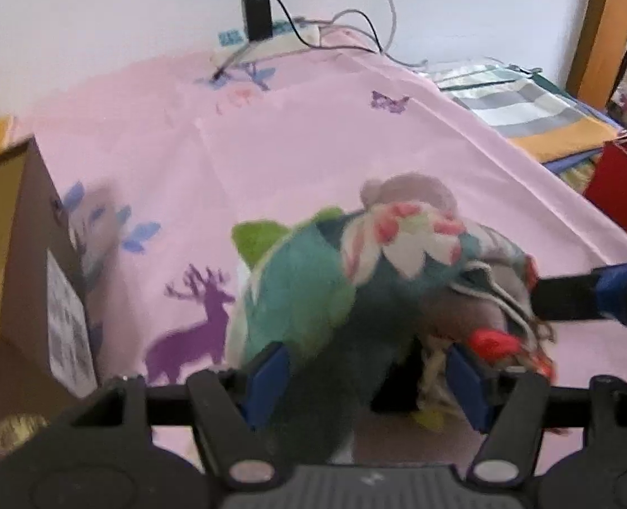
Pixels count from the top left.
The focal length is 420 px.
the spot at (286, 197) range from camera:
0.345 meters
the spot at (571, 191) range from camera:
0.340 meters
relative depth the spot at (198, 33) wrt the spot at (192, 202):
0.250 meters
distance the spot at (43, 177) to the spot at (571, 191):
0.459 meters
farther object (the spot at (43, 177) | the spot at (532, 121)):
the spot at (532, 121)
